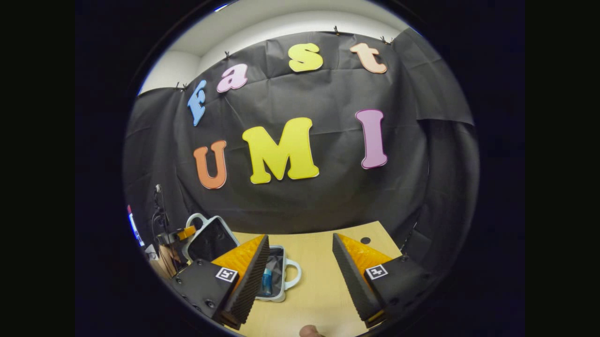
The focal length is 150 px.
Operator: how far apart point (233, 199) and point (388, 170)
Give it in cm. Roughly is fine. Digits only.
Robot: 91
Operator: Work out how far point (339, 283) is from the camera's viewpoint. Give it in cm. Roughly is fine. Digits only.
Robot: 47
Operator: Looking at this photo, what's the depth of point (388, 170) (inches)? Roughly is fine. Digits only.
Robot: 28
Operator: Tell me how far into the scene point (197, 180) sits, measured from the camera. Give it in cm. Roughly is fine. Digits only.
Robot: 92
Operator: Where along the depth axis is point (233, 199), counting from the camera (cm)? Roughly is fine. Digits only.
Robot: 89
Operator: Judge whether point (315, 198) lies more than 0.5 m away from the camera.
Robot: yes
